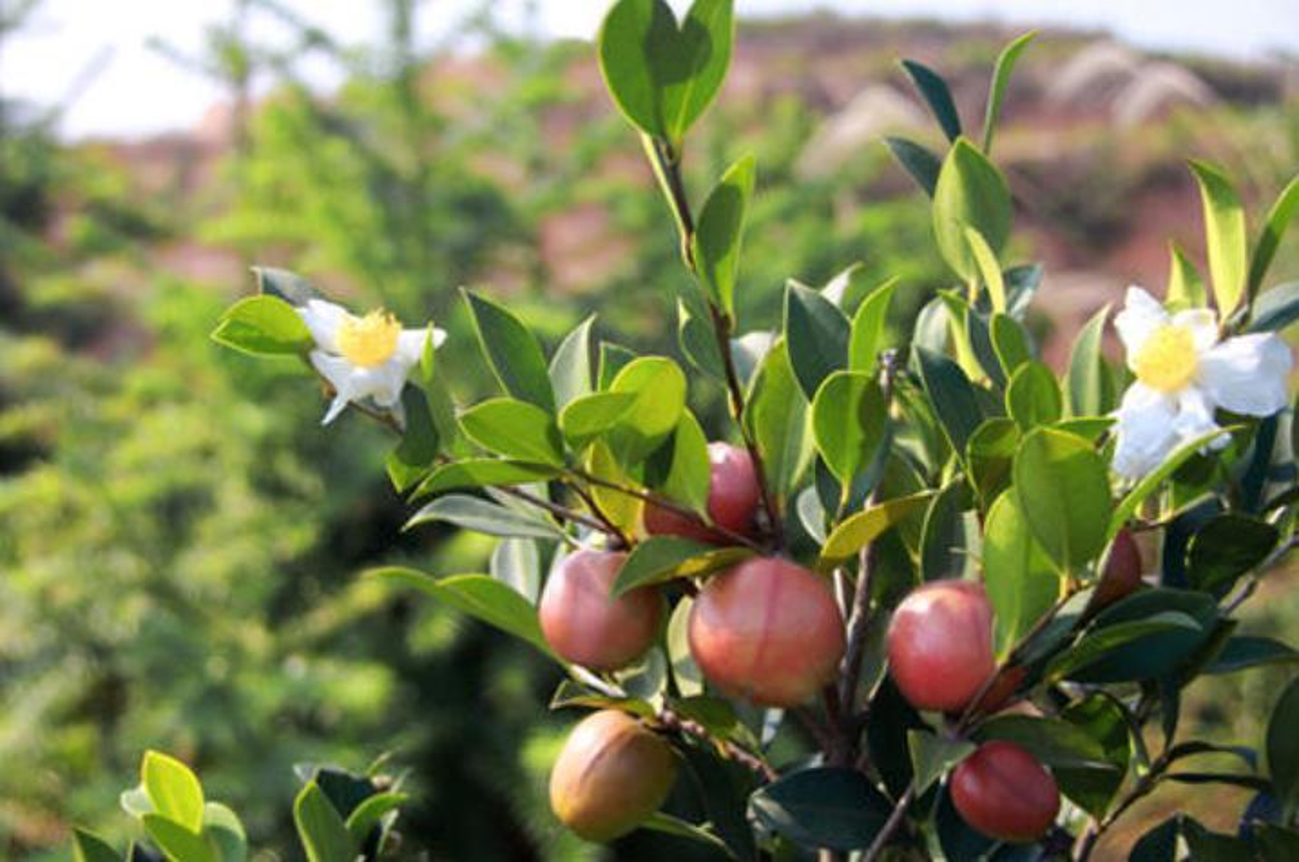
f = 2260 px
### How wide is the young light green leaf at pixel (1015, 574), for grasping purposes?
roughly 0.018 m

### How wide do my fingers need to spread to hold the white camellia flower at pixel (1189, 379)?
I'd put it at 0.046 m.

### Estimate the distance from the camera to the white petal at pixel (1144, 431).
Somewhere near 0.558 m.

